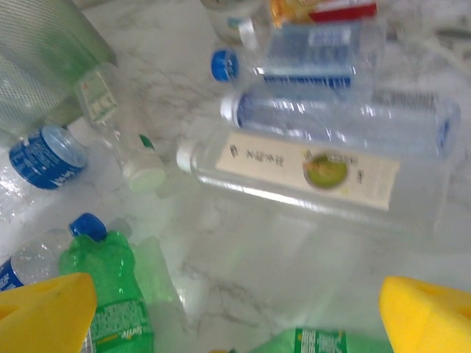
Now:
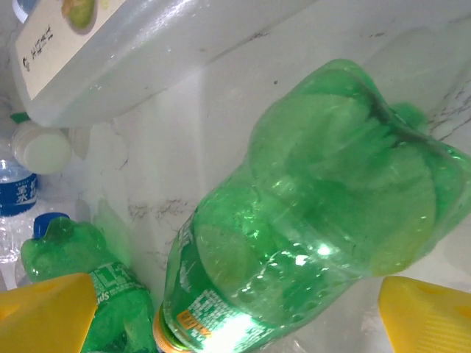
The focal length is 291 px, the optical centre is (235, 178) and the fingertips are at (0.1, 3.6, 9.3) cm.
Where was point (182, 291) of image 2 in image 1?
out of view
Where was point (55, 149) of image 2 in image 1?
[155, 182]
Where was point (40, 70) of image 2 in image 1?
[247, 166]
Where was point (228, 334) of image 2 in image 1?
out of view
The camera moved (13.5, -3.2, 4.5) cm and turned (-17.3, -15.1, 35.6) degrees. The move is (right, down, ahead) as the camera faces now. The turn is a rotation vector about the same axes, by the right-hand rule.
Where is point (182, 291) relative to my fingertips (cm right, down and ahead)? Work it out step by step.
Same point in image 1: out of view, so can't triangulate
Depth by eye ≈ 10.0 cm
Right of the camera = (x − centre x) × depth ÷ focal length = (182 − 235) × 10.0 ÷ 291 = -1.8 cm
Down from the camera = (y − centre y) × depth ÷ focal length = (291 − 178) × 10.0 ÷ 291 = 3.9 cm
Offset = (right, down, depth) − fingertips = (-1.8, 3.9, 10.0) − (0.1, 3.6, 9.3) = (-1.9, 0.3, 0.7) cm
Would closing now pinch that exact spot? yes
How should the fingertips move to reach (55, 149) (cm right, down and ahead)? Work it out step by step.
Same point in image 1: (155, 182)
Lens distortion: small
With the camera's turn undone = (155, 182) rotated by (17.3, 15.1, -35.6) degrees = (219, 121)
Parallax in x = 219 − 55 = 164 px
Pixels from centre = 219 − 235 = -16 px
Depth = (focal length × move right − pixels from centre × move ahead) ÷ parallax = (291 × 13.5 − (-16) × 4.5) ÷ 164 = (3928.5 − (-72)) ÷ 164 = 4000.5 ÷ 164 = 24.4 cm
Right of the camera ≈ -15.3 cm
Down from the camera ≈ -2.5 cm
Offset = (right, down, depth) − fingertips = (-15.3, -2.5, 24.4) − (0.1, 3.6, 9.3) = (-15.4, -6.1, 15.1) cm
Would closing now pinch that exact spot? no
